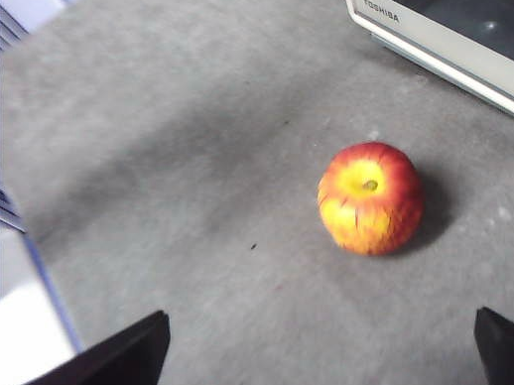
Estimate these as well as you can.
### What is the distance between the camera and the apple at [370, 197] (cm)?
Around 28.0cm.

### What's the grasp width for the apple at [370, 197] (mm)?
I'd say 68mm.

